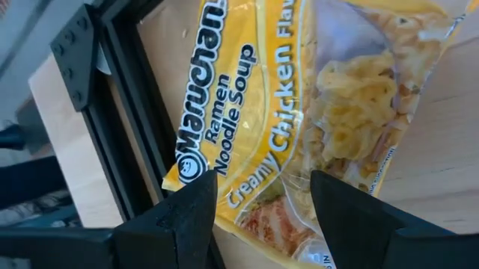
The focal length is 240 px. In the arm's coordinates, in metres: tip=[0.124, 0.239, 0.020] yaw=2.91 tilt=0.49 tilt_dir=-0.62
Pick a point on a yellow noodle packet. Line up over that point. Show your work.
Yellow noodle packet: pixel (299, 128)
Going straight down, the gripper lands at: (264, 179)
Gap right in the image ≈ 0.016 m
Gap up in the image ≈ 0.024 m
Image right, in the arm's axes = (cos(yaw), sin(yaw)) = (cos(2.91), sin(2.91)) = (-0.973, 0.230)
Image up, in the arm's axes = (-sin(yaw), cos(yaw)) = (-0.230, -0.973)
Move = gap right × image right + gap up × image up = 0.016 × (-0.973, 0.230) + 0.024 × (-0.230, -0.973) = (-0.021, -0.020) m
Goal = tip + move = (0.124, 0.239) + (-0.021, -0.020) = (0.103, 0.219) m
Length of the move = √((-0.021)² + (-0.020)²) = 0.029 m
Lined up already (within 0.02 m)? 0.029 ≥ 0.02, so no
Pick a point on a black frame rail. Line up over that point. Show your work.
Black frame rail: pixel (120, 128)
Going straight down, the gripper lands at: (264, 179)
Gap right in the image ≈ -0.132 m
Gap up in the image ≈ 0.012 m
Image right, in the arm's axes = (cos(yaw), sin(yaw)) = (cos(2.91), sin(2.91)) = (-0.973, 0.230)
Image up, in the arm's axes = (-sin(yaw), cos(yaw)) = (-0.230, -0.973)
Move = gap right × image right + gap up × image up = -0.132 × (-0.973, 0.230) + 0.012 × (-0.230, -0.973) = (0.126, -0.042) m
Goal = tip + move = (0.124, 0.239) + (0.126, -0.042) = (0.250, 0.197) m
Length of the move = √(0.126² + (-0.042)²) = 0.133 m
Lined up already (within 0.02 m)? 0.133 ≥ 0.02, so no
